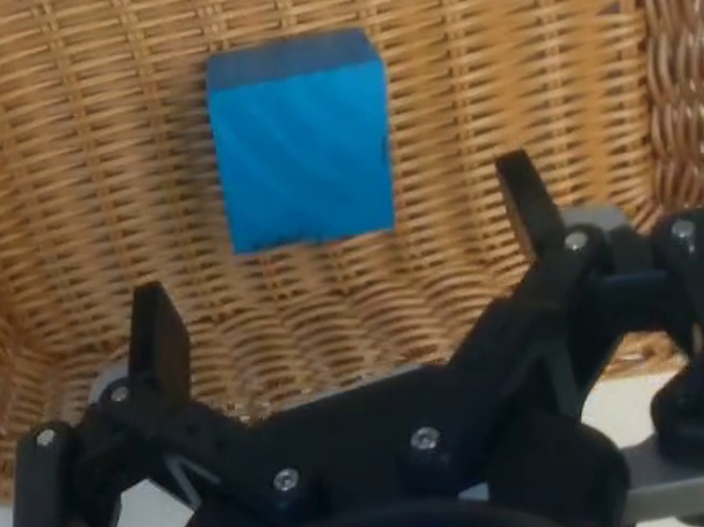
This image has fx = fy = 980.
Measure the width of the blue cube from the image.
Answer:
49 mm
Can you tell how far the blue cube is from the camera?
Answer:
275 mm
